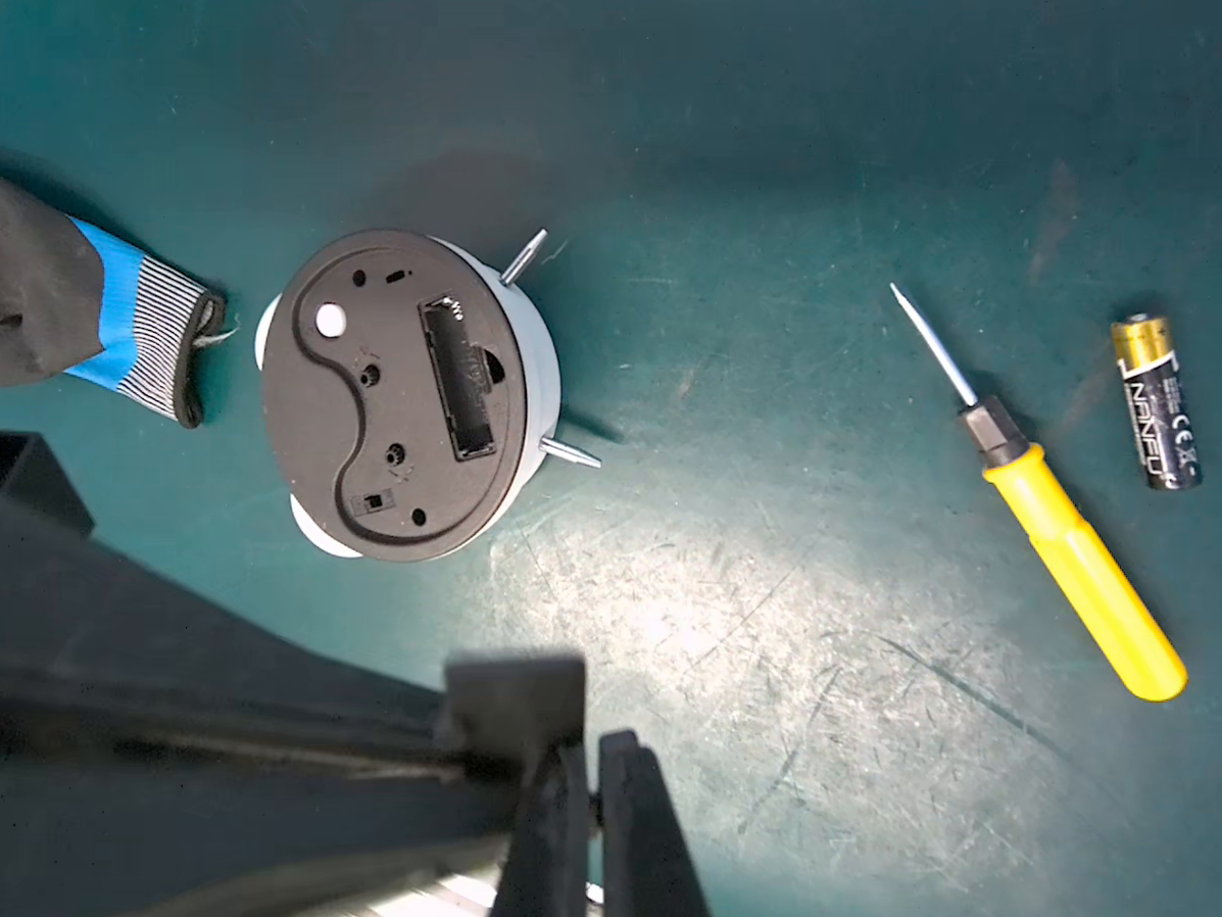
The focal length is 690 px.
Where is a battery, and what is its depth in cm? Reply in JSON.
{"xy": [1143, 343], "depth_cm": 21.1}
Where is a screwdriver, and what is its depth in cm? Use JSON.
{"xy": [1075, 556], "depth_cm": 21.7}
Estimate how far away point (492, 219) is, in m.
0.295
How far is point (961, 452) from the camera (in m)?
0.239
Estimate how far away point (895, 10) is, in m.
0.233
